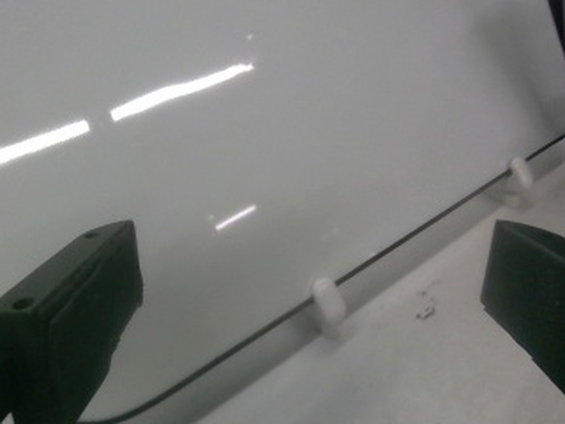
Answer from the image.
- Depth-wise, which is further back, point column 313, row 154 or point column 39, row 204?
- Point column 313, row 154
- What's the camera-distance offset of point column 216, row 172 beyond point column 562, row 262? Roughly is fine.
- 10 centimeters
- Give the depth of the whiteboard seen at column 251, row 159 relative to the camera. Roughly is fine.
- 18 centimeters
